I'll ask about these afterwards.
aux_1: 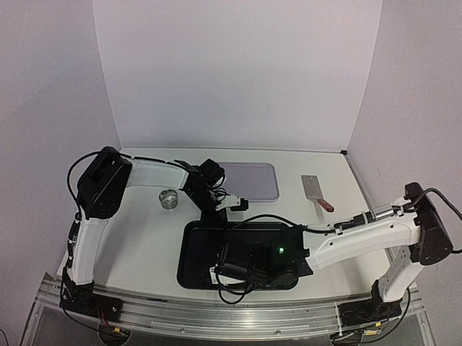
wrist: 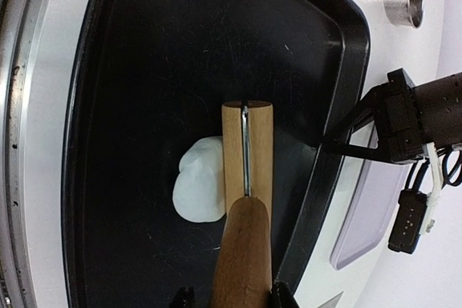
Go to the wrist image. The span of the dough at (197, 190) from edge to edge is thirty millimetres.
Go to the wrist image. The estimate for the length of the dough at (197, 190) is fifty-four millimetres.
